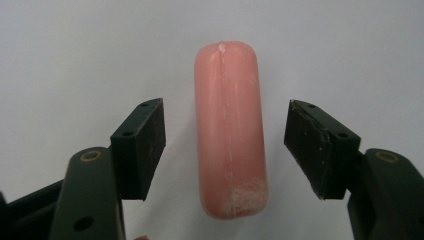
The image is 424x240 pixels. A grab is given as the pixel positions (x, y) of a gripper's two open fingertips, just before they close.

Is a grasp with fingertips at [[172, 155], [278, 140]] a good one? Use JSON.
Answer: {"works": true}

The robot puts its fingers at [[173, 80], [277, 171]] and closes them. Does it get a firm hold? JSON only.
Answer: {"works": true}

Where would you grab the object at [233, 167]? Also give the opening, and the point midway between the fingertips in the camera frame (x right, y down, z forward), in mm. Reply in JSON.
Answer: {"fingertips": [[178, 133], [272, 128]], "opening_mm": 53, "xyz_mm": [8, 6, 122]}

